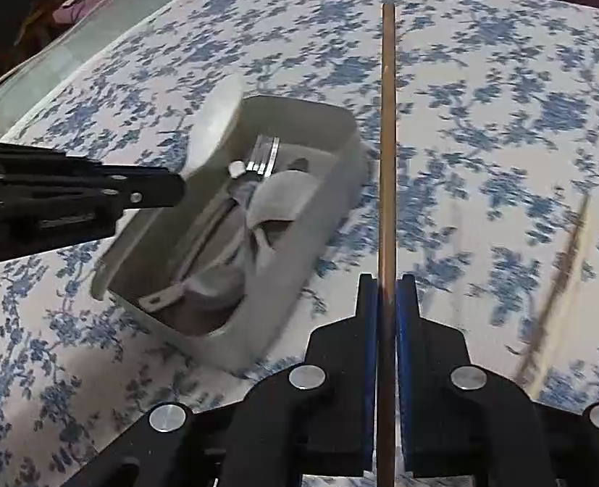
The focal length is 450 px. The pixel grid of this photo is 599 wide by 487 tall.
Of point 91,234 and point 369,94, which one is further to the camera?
point 369,94

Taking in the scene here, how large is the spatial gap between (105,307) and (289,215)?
0.170 meters

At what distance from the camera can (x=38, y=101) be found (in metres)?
0.634

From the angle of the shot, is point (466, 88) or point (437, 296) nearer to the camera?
point (437, 296)

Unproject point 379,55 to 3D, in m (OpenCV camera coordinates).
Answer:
(0.087, -0.212, 0.468)

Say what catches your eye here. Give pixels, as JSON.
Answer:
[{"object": "single dark chopstick", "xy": [387, 127]}]

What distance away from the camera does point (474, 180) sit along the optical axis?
0.329 metres

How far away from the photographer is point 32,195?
145 mm

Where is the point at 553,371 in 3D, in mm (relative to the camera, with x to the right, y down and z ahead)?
(146, 82, 228)

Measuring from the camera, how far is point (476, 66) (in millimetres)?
420

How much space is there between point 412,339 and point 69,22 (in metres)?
1.678

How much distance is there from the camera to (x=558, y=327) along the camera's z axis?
0.794 feet

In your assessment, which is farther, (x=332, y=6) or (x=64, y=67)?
(x=64, y=67)

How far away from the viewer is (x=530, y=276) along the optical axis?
269 millimetres

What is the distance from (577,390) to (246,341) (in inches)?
7.82

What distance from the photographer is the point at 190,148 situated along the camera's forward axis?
26.5 centimetres

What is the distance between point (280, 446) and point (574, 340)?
239mm

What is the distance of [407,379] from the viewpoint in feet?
0.273
